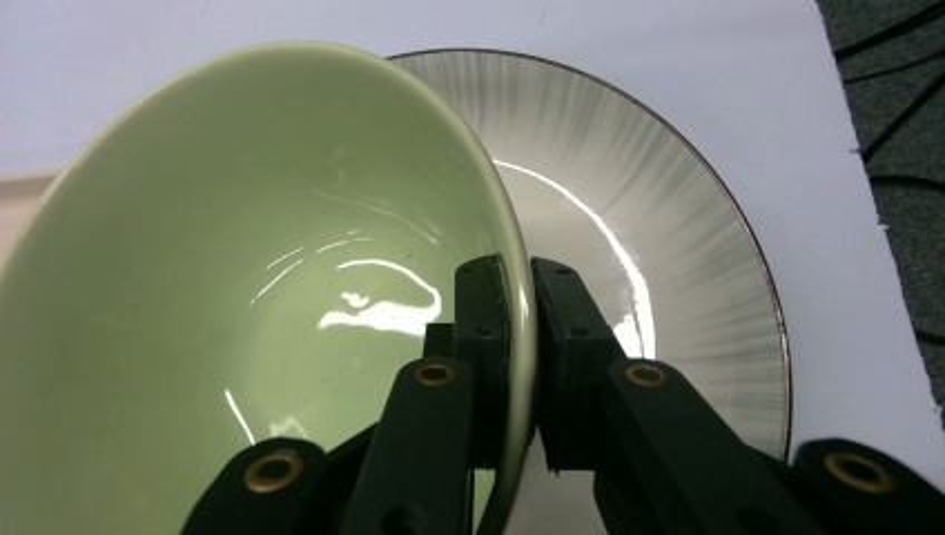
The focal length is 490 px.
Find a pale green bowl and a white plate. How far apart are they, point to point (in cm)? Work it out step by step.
Pale green bowl: at (257, 277), depth ≈ 13.2 cm
White plate: at (656, 235), depth ≈ 13.3 cm
Difference in the image plane ≈ 11.0 cm
Depth difference = 13.3 - 13.2 = 0.1 cm
Straight-line distance = √(difference in the image plane² + depth difference²) = √(11.0² + 0.1²) = 11.0 cm
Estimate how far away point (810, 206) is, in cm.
14.2
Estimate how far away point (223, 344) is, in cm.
13.0
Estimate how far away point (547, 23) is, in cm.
17.7
